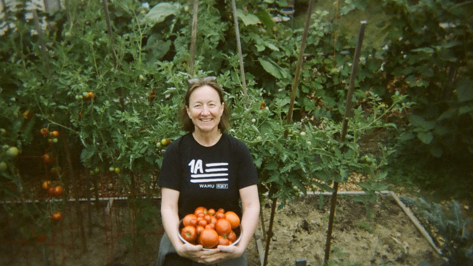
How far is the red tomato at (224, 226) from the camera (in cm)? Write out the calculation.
Endpoints: (222, 217), (222, 235)
True size ≈ 7.5 cm
Size in pixels = 235 - 217 = 18 px
Focal length ≈ 390 px
Depth = focal length · true size / size in pixels = 390 · 7.5 / 18 = 162.5 cm
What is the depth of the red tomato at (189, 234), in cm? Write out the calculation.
Endpoints: (190, 225), (190, 243)
True size ≈ 7.7 cm
Size in pixels = 243 - 225 = 18 px
Depth = focal length · true size / size in pixels = 390 · 7.7 / 18 = 166.8 cm
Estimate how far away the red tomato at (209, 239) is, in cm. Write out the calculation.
Endpoints: (198, 239), (218, 239)
True size ≈ 8.7 cm
Size in pixels = 218 - 198 = 20 px
Depth = focal length · true size / size in pixels = 390 · 8.7 / 20 = 169.6 cm
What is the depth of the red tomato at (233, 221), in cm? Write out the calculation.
Endpoints: (227, 211), (237, 227)
True size ≈ 8.5 cm
Size in pixels = √((237 - 227)² + (227 - 211)²) = 19 px
Depth = focal length · true size / size in pixels = 390 · 8.5 / 19 = 174.5 cm
